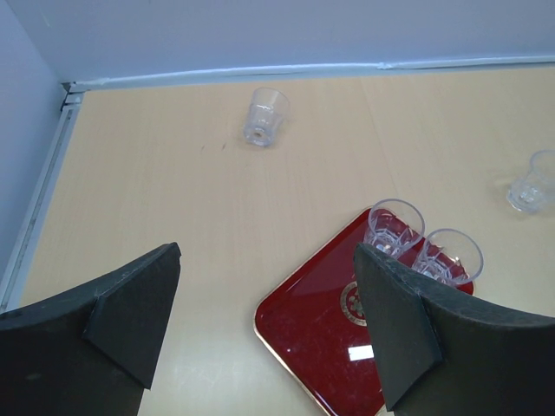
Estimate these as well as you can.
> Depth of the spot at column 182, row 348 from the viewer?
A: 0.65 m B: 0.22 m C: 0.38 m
C
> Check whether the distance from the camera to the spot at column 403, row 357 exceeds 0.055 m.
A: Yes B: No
A
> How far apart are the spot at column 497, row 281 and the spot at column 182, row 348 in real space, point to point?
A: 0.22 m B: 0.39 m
B
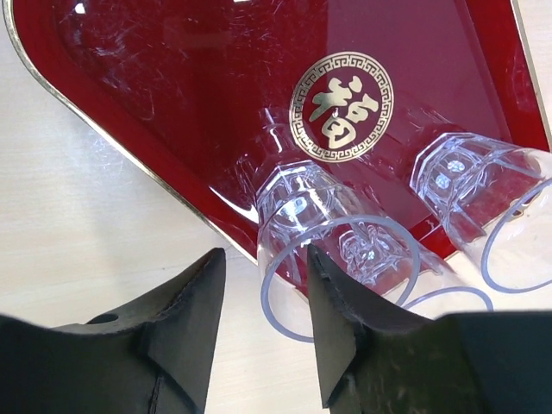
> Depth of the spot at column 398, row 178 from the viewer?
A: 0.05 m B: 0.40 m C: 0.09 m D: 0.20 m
D
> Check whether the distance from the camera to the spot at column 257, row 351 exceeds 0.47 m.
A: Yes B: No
B
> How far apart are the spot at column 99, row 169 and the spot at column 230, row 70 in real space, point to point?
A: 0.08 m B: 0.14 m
A
